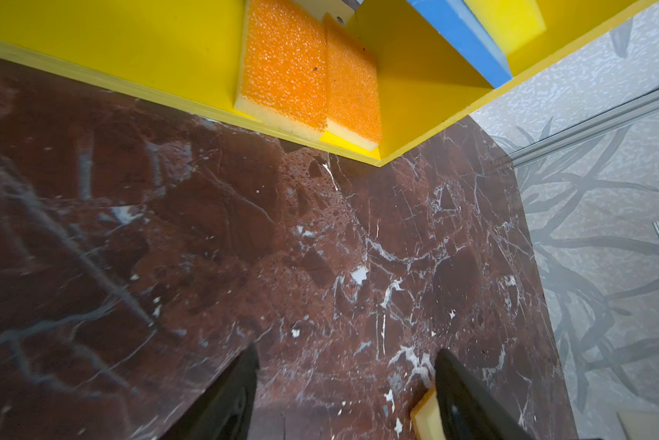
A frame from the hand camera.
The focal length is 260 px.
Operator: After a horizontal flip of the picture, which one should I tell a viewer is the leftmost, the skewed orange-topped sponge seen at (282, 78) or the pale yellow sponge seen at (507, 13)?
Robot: the pale yellow sponge
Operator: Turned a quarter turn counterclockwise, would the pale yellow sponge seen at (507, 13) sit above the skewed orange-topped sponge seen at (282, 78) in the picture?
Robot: yes
